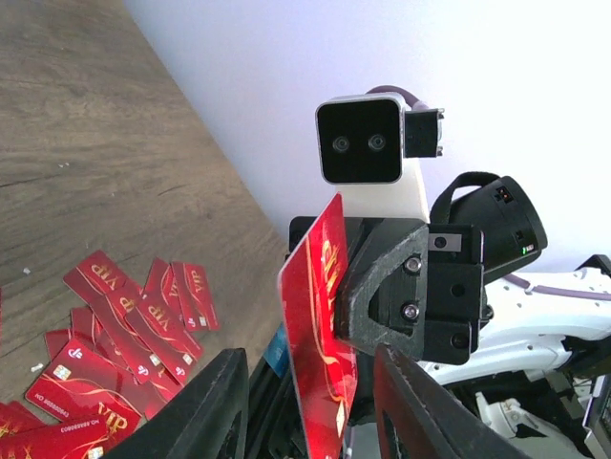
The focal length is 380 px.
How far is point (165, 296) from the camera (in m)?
0.404
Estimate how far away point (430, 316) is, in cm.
18.7
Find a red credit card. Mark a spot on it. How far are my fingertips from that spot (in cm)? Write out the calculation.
Where the fingertips would meet: at (311, 369), depth ≈ 9.5 cm
Red credit card: at (194, 319), depth ≈ 42.2 cm
Forward = object depth − fingertip depth = 42.2 − 9.5 = 32.7 cm
Right of the fingertips ≈ -13.1 cm
Down from the fingertips ≈ 6.4 cm
Straight-line distance = √(forward² + right² + down²) = √(32.7² + (-13.1)² + 6.4²) = 35.8 cm
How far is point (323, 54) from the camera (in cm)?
66.3
